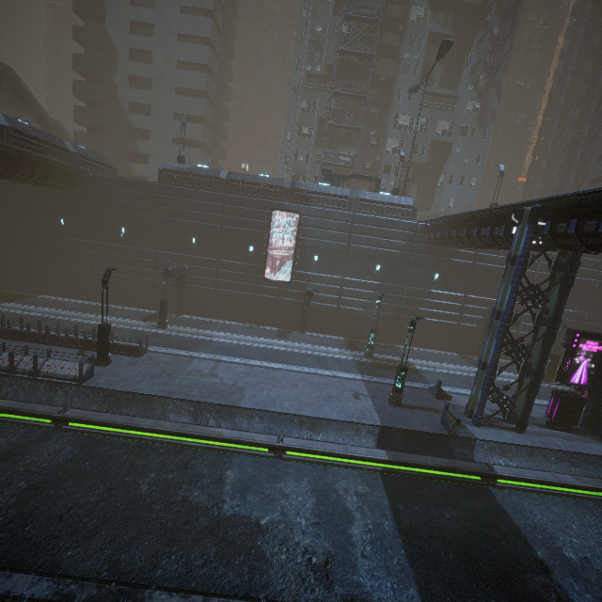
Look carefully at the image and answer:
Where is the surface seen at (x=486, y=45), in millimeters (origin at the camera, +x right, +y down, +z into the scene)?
(21756, -29907, 35250)

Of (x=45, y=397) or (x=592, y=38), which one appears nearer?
(x=45, y=397)

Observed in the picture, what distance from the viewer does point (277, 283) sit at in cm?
2902

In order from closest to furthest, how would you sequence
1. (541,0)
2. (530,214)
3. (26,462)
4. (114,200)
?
(26,462)
(530,214)
(114,200)
(541,0)

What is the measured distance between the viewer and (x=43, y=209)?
2803 cm

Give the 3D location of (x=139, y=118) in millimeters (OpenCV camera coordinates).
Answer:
(-21019, -23715, 39219)

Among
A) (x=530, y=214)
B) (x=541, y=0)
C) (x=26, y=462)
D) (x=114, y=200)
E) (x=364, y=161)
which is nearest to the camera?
(x=26, y=462)

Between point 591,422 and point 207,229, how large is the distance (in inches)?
1235

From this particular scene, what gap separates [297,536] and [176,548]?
3896 mm

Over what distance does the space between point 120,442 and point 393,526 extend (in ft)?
38.9

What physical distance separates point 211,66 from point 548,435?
167 feet

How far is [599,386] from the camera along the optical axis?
17.5 metres

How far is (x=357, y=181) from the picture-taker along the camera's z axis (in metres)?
40.6

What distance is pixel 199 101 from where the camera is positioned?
38750 mm

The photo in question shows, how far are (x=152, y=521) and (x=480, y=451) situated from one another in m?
15.3

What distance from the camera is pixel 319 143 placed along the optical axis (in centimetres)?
4116

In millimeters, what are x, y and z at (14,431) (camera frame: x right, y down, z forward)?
(-12504, 5687, 13141)

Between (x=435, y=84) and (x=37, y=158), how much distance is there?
45.0 meters

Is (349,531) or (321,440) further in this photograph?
(321,440)

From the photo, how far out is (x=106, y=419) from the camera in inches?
536

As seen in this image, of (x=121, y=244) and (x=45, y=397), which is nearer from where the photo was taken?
(x=45, y=397)

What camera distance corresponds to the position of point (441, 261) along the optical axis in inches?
1120

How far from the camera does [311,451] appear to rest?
13.7 metres
